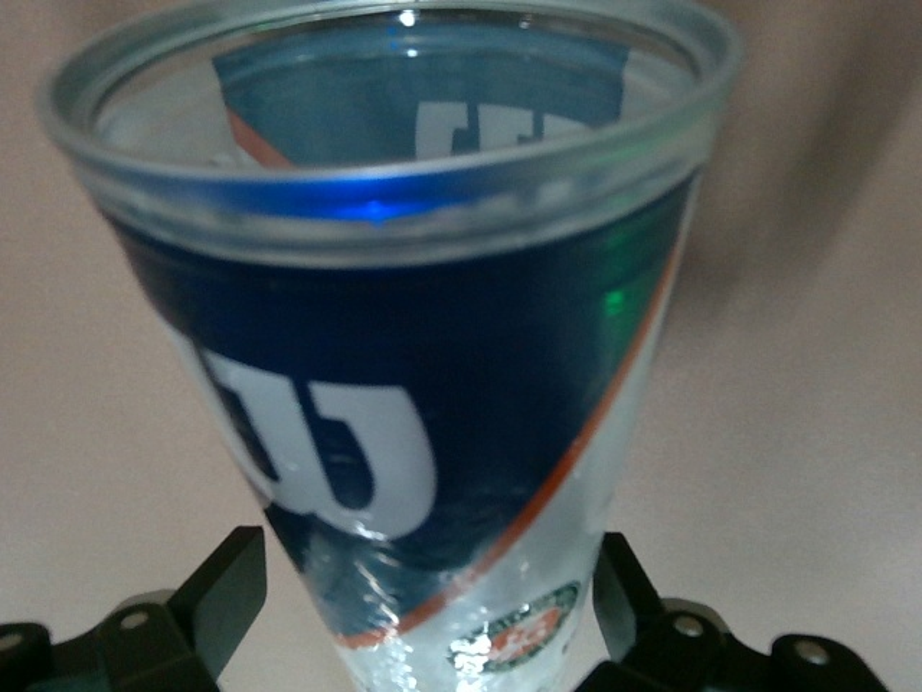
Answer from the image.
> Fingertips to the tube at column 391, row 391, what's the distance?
approximately 86 millimetres
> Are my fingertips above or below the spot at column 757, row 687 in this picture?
above
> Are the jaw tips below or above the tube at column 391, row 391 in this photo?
below
